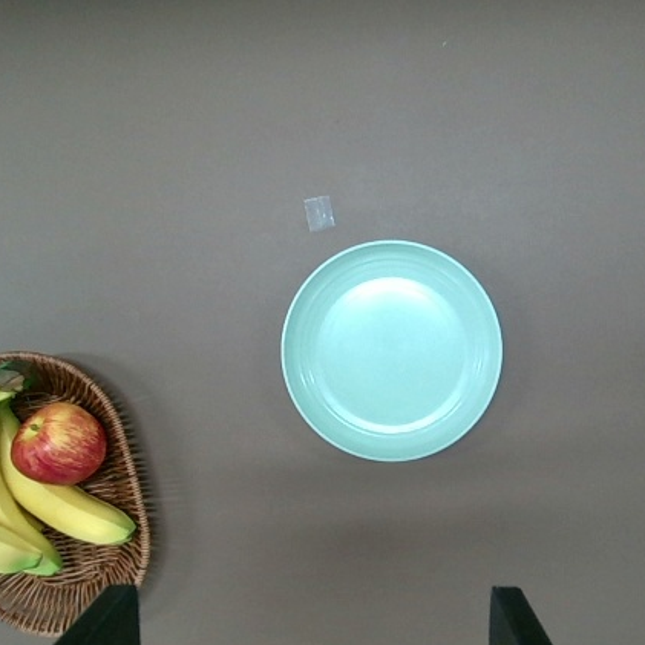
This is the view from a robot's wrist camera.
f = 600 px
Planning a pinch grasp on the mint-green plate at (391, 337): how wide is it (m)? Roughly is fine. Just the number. 0.20
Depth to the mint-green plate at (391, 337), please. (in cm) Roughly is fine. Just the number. 55
